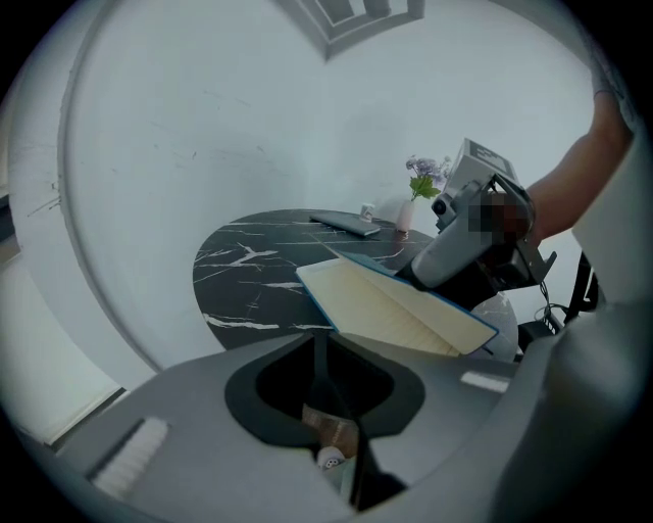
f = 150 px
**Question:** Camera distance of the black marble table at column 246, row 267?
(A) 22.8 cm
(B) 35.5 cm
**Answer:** A

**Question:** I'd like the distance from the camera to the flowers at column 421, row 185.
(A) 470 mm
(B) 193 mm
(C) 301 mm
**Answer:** A

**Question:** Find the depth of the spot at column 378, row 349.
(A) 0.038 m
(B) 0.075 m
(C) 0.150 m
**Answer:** B

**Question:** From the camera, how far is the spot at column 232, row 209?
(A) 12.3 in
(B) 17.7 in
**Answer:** B

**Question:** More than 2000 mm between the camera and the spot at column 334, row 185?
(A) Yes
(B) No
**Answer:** B

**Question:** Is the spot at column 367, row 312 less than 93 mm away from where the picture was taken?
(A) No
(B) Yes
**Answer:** A

